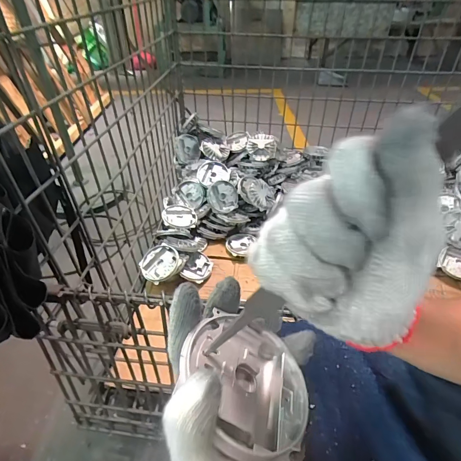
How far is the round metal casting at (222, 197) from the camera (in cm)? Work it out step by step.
Opposite edges: (222, 180), (222, 213)
Physical size ≈ 11.2 cm
Size in the image = 213 − 180 = 33 px
Focal length ≈ 320 px
Depth = focal length × physical size / size in the image = 320 × 11.2 / 33 = 108.6 cm
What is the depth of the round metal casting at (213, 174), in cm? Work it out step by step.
Opposite edges: (196, 174), (230, 174)
Physical size ≈ 12.1 cm
Size in the image = 230 − 196 = 34 px
Depth = focal length × physical size / size in the image = 320 × 12.1 / 34 = 113.9 cm
